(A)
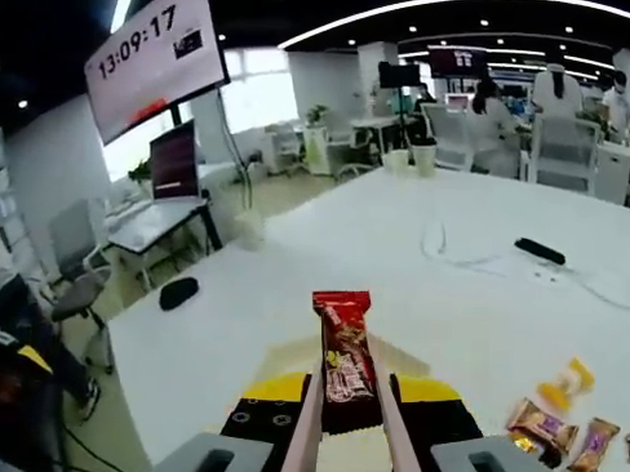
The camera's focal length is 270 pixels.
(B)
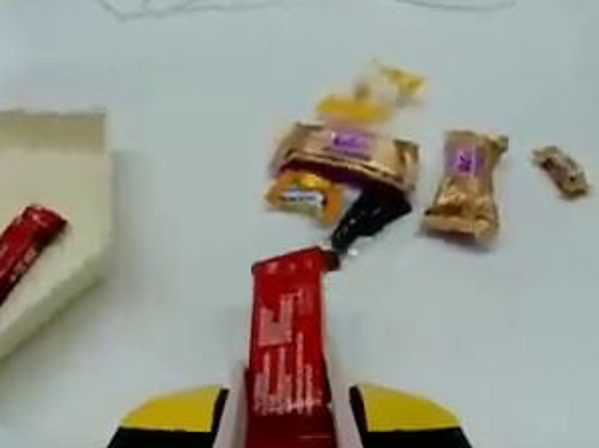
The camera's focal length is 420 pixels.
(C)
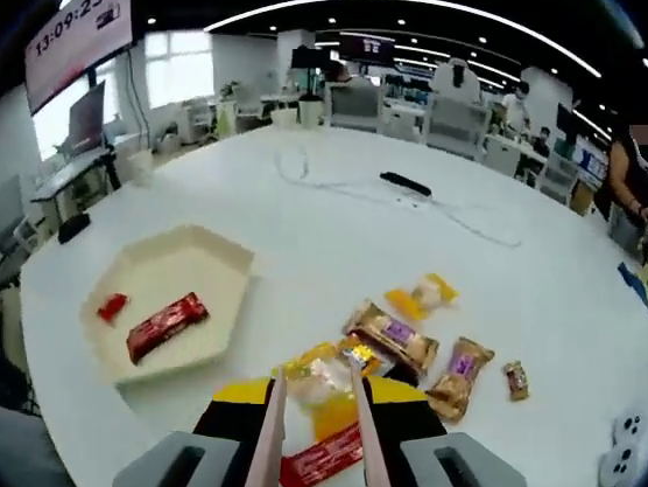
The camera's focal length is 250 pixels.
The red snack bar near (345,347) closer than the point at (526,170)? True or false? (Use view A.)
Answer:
True.
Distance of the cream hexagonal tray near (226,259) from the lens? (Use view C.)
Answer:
Roughly 0.268 m.
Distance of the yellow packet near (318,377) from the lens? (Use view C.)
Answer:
Roughly 0.162 m.
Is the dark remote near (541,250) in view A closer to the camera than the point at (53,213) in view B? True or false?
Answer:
False.
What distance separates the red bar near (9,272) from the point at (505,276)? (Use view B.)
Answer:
Roughly 0.248 m.
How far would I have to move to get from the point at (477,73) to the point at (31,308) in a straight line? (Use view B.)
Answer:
Roughly 0.301 m.
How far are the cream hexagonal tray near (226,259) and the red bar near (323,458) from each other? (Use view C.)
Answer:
Roughly 0.226 m.
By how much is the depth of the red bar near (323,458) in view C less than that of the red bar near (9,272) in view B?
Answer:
0.074 m.
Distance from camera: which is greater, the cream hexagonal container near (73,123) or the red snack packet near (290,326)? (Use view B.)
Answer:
The cream hexagonal container.
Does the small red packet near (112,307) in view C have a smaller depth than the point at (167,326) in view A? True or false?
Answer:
True.
